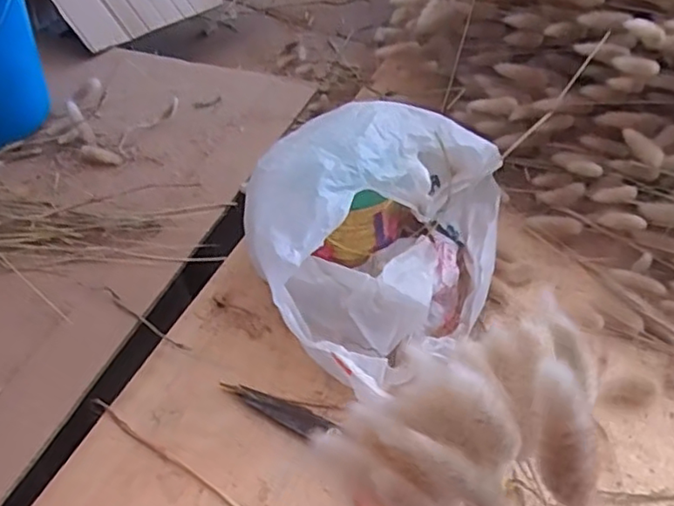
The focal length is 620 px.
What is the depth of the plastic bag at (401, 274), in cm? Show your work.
Endpoints: (371, 100), (371, 397)
Actual span ~ 24.3 cm
Span in pixels = 397 - 100 = 297 px
Depth = focal length * actual span / span in pixels = 620 * 24.3 / 297 = 50.7 cm
